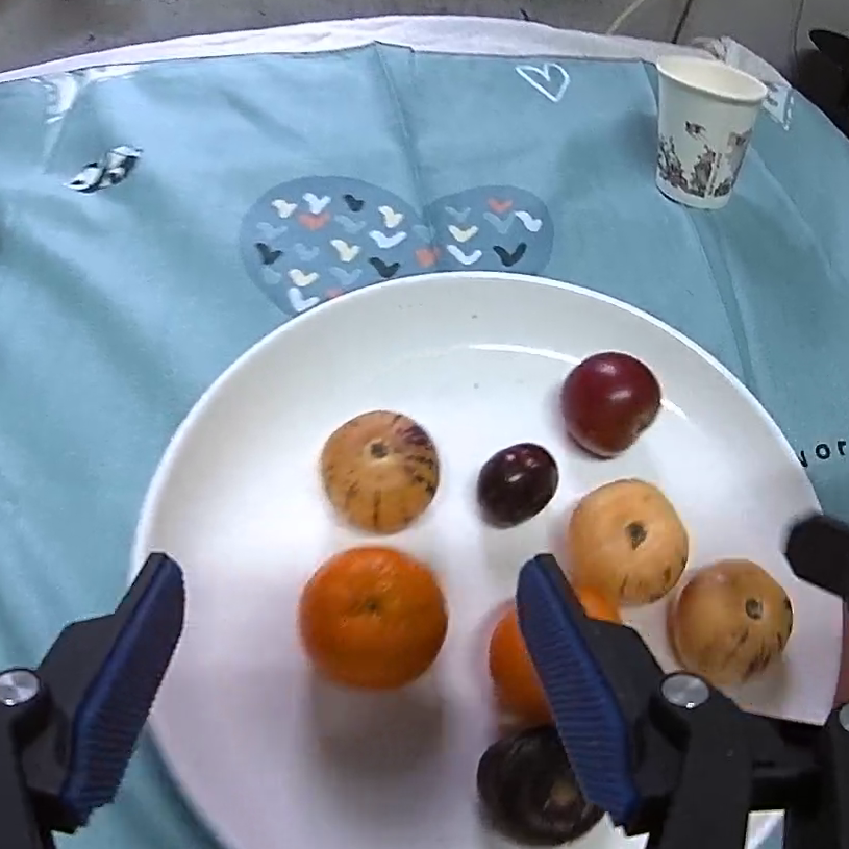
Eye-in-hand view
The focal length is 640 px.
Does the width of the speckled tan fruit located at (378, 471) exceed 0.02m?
yes
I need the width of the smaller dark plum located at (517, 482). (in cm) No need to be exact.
3cm
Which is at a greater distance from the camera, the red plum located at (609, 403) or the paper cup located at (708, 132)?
the paper cup
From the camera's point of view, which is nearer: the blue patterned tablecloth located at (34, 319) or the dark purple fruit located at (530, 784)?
the dark purple fruit
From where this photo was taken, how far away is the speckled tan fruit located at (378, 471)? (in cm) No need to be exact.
21cm
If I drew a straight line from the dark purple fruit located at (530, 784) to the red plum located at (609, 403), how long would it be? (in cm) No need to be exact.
14cm
